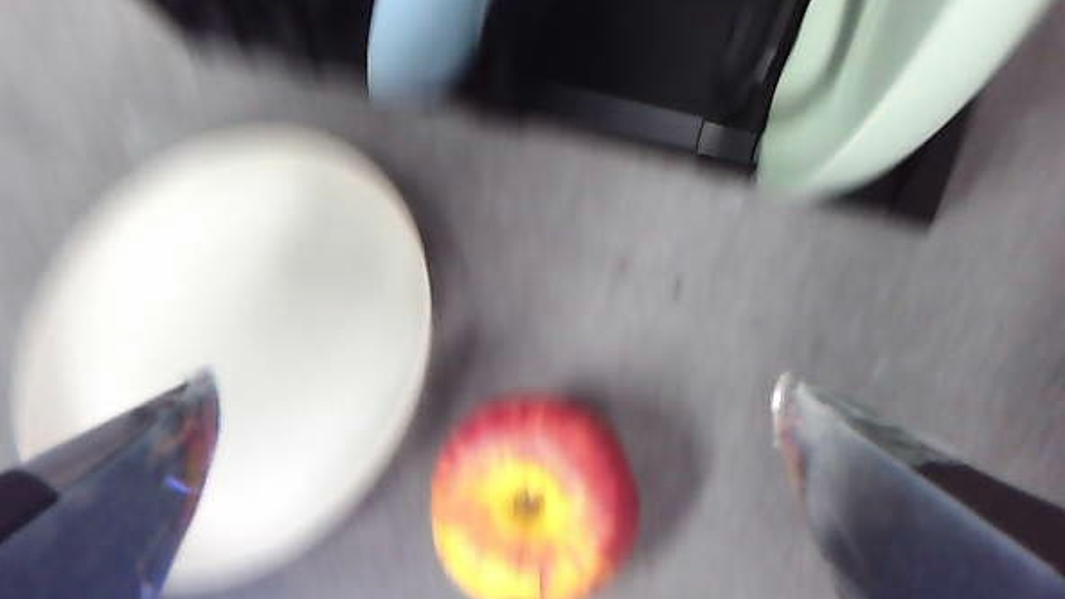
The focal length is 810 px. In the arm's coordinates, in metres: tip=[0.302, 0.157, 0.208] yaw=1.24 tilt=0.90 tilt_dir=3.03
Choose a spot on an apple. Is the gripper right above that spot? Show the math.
Apple: at (535, 490)
Where the gripper would land: (613, 532)
Offset right in the image ≈ -0.023 m
Offset up in the image ≈ 0.012 m
Image right, in the arm's axes = (cos(yaw), sin(yaw)) = (cos(1.24), sin(1.24)) = (0.325, 0.946)
Image up, in the arm's axes = (-sin(yaw), cos(yaw)) = (-0.946, 0.325)
Move = offset right × image right + offset up × image up = -0.023 × (0.325, 0.946) + 0.012 × (-0.946, 0.325) = (-0.019, -0.018) m
Goal = tip + move = (0.302, 0.157) + (-0.019, -0.018) = (0.283, 0.139) m
Length of the move = √((-0.019)² + (-0.018)²) = 0.026 m
Lined up (within 0.02 m)? 0.026 ≥ 0.02, so no
